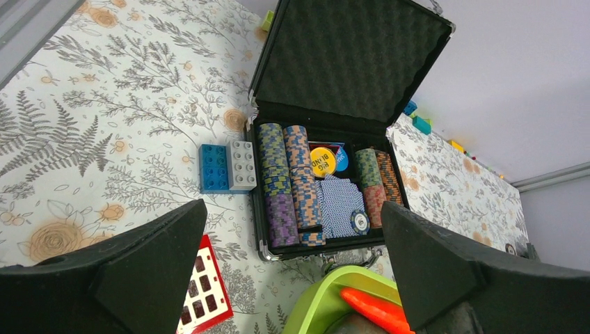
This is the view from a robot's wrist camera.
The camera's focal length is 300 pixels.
Question: does the gripper need to shift right to line up with the blue-and-grey brick at x=227, y=167
1) Yes 2) No
Answer: 2

Question: What's the remaining forward stroke to the blue-and-grey brick at x=227, y=167?
1) 99mm 2) 56mm 3) 31mm 4) 178mm
Answer: 4

